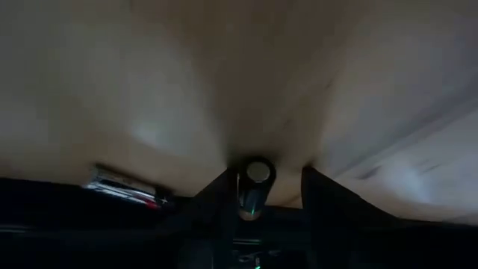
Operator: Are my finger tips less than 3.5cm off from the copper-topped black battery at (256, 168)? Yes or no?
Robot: yes
